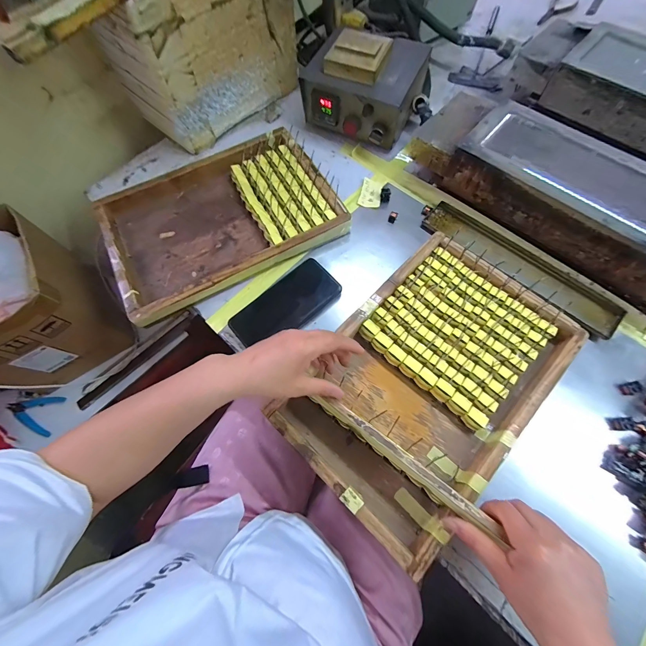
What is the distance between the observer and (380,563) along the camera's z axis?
360mm

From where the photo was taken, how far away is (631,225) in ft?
1.183

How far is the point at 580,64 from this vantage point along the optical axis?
1.535 feet

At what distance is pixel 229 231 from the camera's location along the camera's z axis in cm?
48.9

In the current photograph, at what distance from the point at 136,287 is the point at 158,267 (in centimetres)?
4.5

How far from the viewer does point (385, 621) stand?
1.128 ft

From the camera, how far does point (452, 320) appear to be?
1.312 ft

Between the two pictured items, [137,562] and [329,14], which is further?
[329,14]

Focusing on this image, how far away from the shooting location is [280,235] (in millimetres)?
456

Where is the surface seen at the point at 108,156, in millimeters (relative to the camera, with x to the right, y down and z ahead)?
(-477, -371, 658)

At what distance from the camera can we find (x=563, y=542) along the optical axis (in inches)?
9.84

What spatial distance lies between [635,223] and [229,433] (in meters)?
0.615

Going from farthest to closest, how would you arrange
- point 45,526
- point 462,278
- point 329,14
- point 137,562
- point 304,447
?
point 329,14, point 462,278, point 304,447, point 137,562, point 45,526

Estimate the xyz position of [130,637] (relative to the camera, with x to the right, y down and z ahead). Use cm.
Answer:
(-11.3, 18.5, 17.4)

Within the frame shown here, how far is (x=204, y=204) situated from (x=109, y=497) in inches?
17.32

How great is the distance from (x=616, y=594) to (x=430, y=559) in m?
0.222

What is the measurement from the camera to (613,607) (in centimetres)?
31.8

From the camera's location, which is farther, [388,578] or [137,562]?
[388,578]

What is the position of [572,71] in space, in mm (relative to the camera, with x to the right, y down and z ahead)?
(400, -404, 475)

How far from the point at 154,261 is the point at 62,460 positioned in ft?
1.011

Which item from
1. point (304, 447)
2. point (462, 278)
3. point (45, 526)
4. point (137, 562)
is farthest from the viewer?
point (462, 278)

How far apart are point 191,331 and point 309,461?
48.7 cm

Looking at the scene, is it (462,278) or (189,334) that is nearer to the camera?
(462,278)
